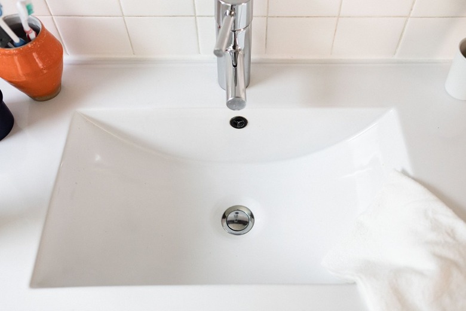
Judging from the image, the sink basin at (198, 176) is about 64.6 centimeters long.
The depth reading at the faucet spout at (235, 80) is 97.1 centimeters.
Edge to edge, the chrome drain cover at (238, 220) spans 5.8 centimeters.
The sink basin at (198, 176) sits 115.6 centimeters from the camera.
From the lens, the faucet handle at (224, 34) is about 90.1 centimeters away.
